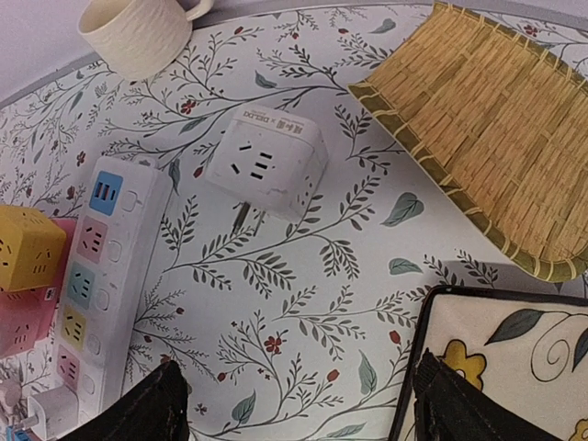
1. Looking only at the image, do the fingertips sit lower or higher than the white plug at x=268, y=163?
Lower
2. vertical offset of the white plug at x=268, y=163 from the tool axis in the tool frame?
Up 4.2 cm
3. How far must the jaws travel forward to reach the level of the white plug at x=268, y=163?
Roughly 10.7 cm
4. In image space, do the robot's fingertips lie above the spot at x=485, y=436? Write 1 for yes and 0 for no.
1
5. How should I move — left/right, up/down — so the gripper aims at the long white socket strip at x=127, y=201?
Left 13.5 cm, then up 0.4 cm
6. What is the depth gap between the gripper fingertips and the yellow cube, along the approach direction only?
Roughly 10.6 cm
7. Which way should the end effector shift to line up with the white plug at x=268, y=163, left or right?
Left
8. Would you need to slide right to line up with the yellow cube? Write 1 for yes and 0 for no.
0
